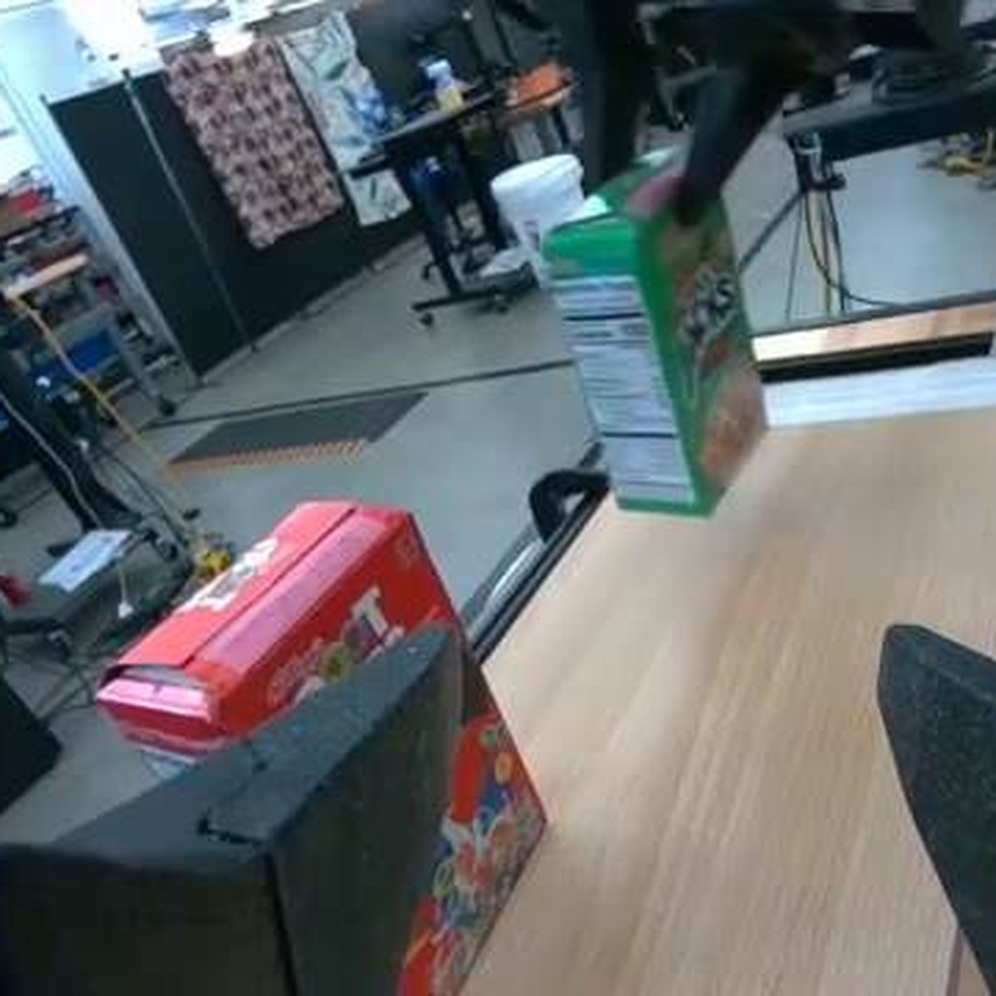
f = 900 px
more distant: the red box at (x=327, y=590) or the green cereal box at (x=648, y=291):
the green cereal box
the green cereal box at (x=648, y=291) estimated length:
12.9 centimetres
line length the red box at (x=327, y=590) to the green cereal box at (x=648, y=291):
16.4 centimetres
